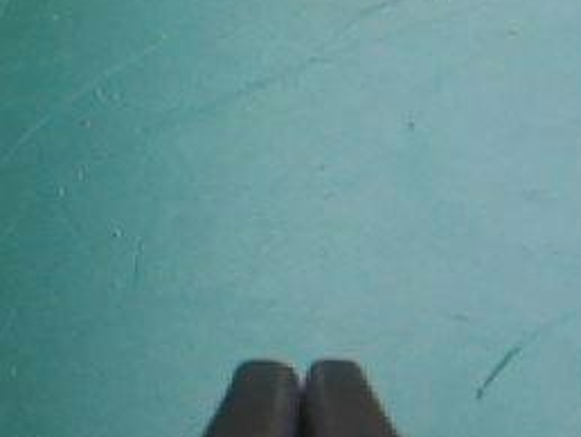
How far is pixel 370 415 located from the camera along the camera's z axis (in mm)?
106

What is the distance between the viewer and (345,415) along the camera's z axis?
0.343ft

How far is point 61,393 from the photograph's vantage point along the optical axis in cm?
21.1

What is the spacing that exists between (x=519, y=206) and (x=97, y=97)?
87mm

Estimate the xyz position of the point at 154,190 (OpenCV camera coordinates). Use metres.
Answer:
(-0.027, -0.006, 0.219)

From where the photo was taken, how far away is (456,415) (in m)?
0.204

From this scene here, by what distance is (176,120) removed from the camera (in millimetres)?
222

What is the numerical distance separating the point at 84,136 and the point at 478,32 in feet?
0.269

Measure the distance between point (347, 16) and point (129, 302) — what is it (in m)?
0.072

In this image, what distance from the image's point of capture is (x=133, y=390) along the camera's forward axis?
210mm

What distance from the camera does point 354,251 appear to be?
0.213m

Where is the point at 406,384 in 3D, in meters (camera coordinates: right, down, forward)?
(0.021, 0.030, 0.206)

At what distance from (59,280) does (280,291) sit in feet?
0.141

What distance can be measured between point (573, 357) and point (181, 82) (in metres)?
0.092

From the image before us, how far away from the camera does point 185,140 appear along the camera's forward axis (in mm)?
221

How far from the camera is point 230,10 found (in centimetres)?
22.7

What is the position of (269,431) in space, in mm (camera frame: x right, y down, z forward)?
(-2, 19, 101)
